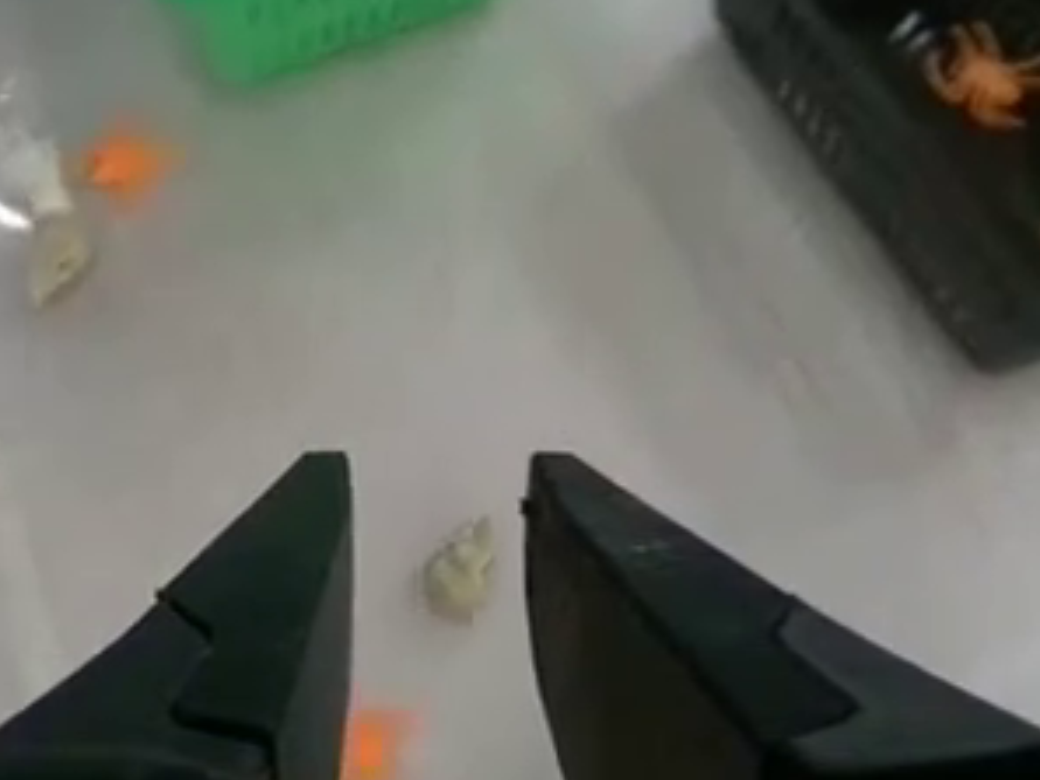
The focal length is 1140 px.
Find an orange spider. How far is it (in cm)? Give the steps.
Position in the image: (978, 82)
Edges: (952, 36), (1020, 97)
Size in pixels = √((1020 - 952)² + (97 - 36)²) = 91 px
Real size ≈ 2.5 cm
Depth = focal length · real size / size in pixels = 1140 · 2.5 / 91 = 31.3 cm
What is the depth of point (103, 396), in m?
0.294
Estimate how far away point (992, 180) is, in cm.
30.3
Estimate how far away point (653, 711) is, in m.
0.075
